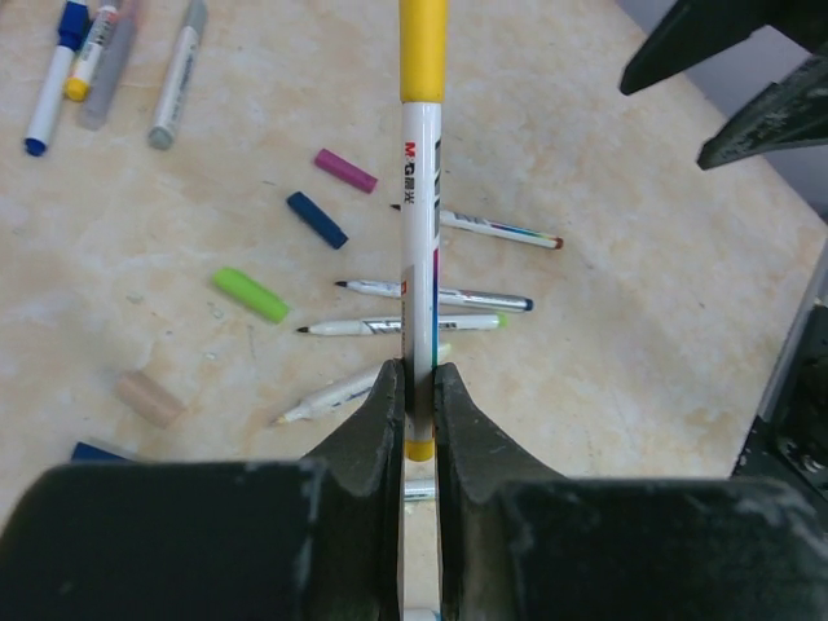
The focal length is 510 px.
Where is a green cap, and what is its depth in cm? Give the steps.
Location: (228, 278)
Edge pixels: (217, 271), (284, 316)
Size in pixels = sqrt((284 - 217)^2 + (316 - 271)^2) = 81 px
Physical size ≈ 4.2 cm
Depth = focal length * physical size / size in pixels = 510 * 4.2 / 81 = 26.4 cm
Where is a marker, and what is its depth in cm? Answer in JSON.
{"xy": [70, 38], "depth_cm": 28.5}
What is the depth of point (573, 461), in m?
0.319
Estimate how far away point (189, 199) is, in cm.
28.5
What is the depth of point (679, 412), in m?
0.372
